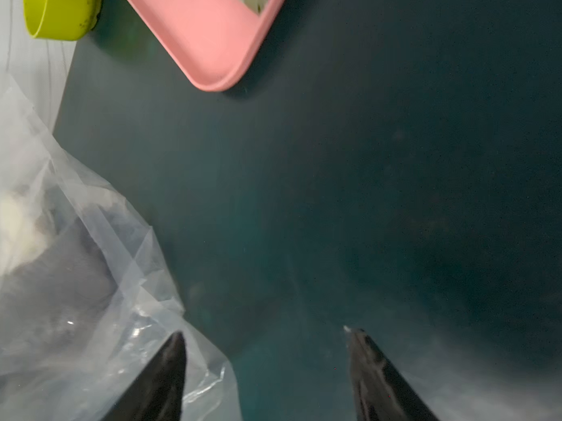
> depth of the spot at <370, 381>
About 80 mm from the camera.
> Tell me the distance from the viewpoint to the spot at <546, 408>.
About 104 mm.
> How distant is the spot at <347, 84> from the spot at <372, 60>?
The distance is about 14 mm.
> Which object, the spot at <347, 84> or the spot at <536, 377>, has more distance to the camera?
I'd go with the spot at <347, 84>.
